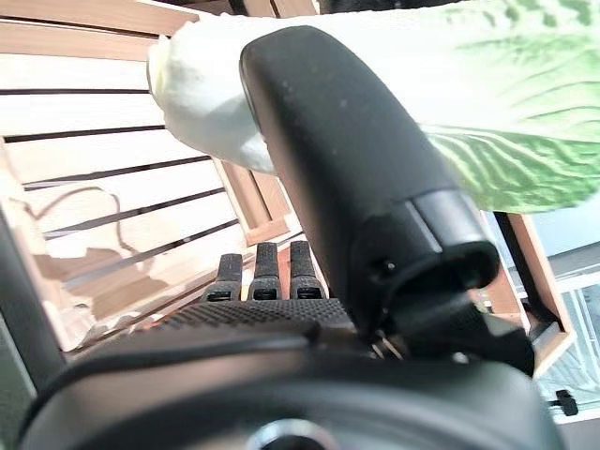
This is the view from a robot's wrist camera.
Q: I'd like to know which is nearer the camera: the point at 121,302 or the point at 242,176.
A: The point at 121,302.
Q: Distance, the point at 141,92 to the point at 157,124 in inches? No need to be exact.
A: Roughly 3 in.
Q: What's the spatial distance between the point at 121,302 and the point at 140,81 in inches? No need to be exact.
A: Roughly 16 in.
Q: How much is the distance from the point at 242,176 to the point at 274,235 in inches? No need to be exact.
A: Roughly 5 in.
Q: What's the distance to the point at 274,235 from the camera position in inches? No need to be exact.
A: Roughly 21 in.
